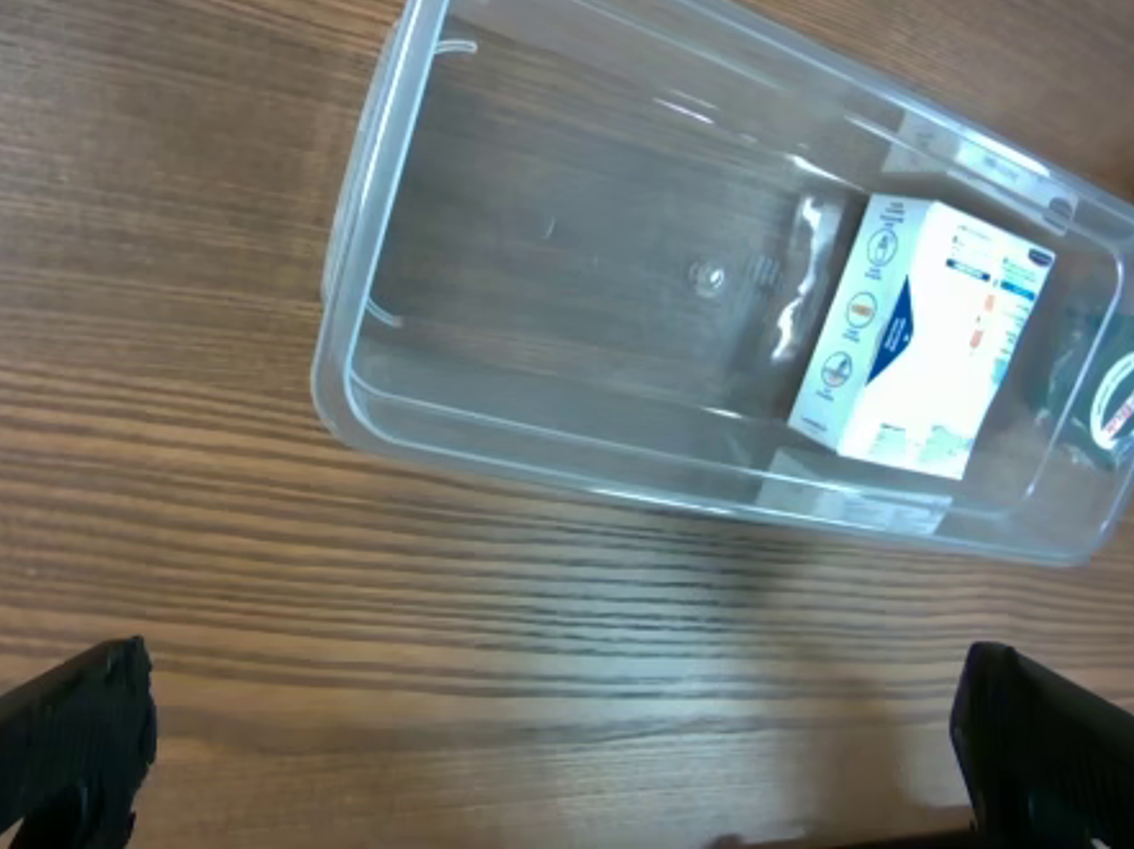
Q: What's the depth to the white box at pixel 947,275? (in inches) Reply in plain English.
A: Maybe 12.9 inches.
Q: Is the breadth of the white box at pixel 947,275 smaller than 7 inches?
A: yep
